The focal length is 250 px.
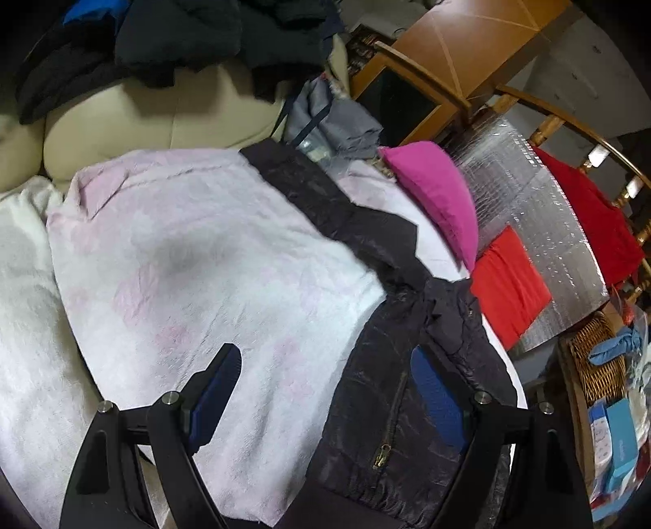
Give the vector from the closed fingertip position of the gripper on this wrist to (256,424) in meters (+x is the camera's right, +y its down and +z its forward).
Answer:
(-0.061, 0.095, 0.063)

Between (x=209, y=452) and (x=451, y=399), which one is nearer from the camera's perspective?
(x=451, y=399)

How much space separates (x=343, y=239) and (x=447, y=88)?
0.731m

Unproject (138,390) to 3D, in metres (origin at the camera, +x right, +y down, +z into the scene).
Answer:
(-0.163, 0.096, 0.159)

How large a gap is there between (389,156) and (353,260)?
0.348 metres

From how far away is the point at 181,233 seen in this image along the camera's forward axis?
0.258 metres

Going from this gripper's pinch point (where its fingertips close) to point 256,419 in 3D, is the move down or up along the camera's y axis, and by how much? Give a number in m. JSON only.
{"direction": "down", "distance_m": 0.091}

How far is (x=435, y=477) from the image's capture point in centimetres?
22.3

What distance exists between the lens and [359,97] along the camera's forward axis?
31.06 inches

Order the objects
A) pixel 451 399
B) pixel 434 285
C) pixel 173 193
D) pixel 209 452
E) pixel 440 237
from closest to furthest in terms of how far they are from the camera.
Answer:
pixel 451 399, pixel 209 452, pixel 173 193, pixel 434 285, pixel 440 237

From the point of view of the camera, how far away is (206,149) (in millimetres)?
360

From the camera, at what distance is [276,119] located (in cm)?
44.8

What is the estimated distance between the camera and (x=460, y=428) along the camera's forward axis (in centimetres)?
6.0

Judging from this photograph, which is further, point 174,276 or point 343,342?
point 343,342

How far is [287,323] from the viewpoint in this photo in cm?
27.3

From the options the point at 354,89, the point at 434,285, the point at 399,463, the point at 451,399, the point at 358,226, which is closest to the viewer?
the point at 451,399

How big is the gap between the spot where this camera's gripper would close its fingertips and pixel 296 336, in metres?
0.144

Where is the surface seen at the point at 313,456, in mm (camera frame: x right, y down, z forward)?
(-10, 157, 184)

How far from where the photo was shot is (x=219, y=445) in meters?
0.168

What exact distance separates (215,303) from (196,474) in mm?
213

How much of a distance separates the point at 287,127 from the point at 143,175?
0.326m

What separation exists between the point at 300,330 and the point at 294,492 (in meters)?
0.176

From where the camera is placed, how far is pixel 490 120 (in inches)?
27.40

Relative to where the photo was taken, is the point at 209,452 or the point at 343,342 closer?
the point at 209,452

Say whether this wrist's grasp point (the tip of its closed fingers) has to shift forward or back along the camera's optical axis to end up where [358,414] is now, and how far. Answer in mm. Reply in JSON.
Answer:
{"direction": "forward", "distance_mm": 87}

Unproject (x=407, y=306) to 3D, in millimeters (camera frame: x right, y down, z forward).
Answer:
(129, 41, 375)

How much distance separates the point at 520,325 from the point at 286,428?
39.38 inches
